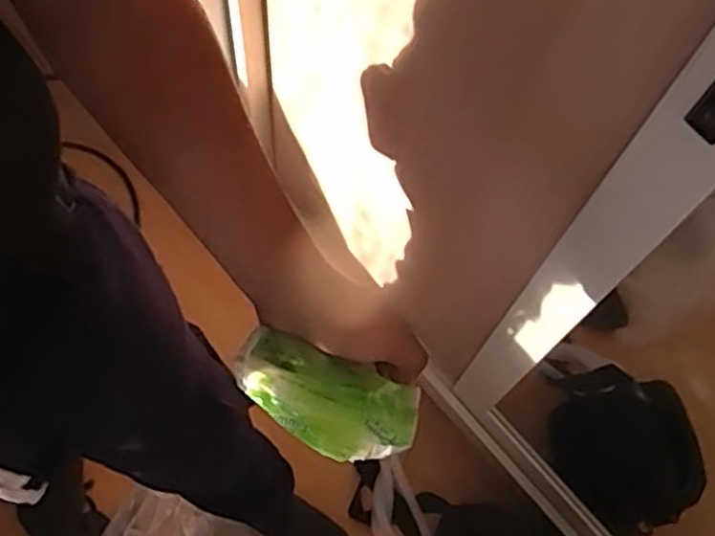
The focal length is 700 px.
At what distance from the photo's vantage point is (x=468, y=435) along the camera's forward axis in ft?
4.176

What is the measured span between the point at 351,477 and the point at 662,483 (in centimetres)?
52.0

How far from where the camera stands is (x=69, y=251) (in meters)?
0.496

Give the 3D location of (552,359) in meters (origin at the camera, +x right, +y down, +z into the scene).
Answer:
(0.386, 0.180, 1.378)

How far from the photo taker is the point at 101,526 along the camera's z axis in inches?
46.24

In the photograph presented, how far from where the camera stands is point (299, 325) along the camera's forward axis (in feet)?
1.558

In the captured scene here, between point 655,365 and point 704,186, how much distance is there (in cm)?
90.9

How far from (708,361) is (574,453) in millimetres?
352

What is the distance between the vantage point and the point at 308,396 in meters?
0.458

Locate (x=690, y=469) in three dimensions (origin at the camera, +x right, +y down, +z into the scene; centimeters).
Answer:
(52.8, 31.9, 110.7)

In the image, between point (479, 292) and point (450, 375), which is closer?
point (479, 292)

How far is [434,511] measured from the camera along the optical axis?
3.970 feet

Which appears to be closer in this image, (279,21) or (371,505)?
(279,21)

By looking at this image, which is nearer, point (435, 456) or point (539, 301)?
point (539, 301)

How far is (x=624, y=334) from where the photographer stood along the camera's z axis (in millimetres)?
1371

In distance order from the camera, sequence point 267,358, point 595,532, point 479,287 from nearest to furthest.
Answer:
point 267,358 → point 479,287 → point 595,532

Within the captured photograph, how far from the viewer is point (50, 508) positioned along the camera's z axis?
3.887 ft

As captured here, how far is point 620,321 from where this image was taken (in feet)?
4.528

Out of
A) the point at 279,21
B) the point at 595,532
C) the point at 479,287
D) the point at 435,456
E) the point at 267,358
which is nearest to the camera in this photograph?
the point at 267,358

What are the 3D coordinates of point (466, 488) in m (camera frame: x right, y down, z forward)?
(0.199, 0.402, 1.273)

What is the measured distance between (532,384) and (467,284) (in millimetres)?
363

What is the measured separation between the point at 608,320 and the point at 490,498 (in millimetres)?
425

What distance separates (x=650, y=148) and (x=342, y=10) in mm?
428
